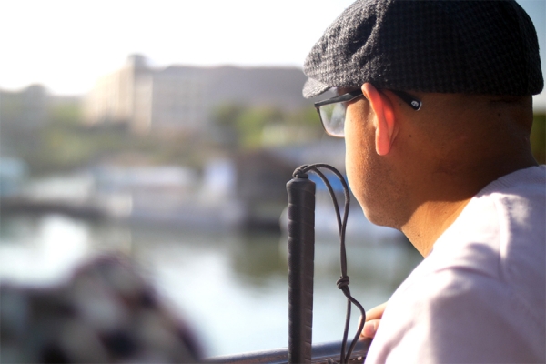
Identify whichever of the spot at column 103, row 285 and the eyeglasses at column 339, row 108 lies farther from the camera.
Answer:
eyeglasses at column 339, row 108
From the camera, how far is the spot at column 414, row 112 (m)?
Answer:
0.796
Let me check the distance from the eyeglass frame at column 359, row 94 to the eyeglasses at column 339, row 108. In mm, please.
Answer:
41
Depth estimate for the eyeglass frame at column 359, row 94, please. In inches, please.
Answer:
32.5
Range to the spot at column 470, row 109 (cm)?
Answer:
78.7
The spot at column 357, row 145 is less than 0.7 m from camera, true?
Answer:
no
